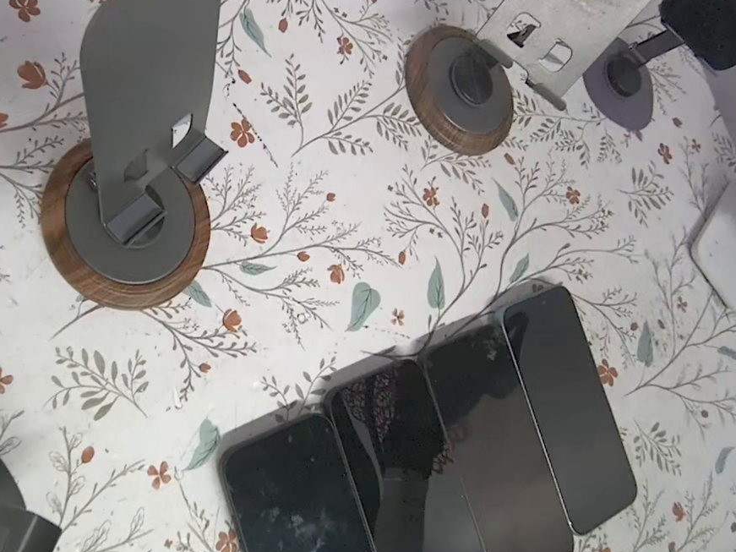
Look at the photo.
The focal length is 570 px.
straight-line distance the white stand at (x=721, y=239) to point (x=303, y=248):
39.8 centimetres
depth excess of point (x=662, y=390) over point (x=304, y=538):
20.7 centimetres
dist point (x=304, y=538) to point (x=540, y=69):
30.2 centimetres
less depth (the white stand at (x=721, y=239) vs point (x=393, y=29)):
Point (x=393, y=29)
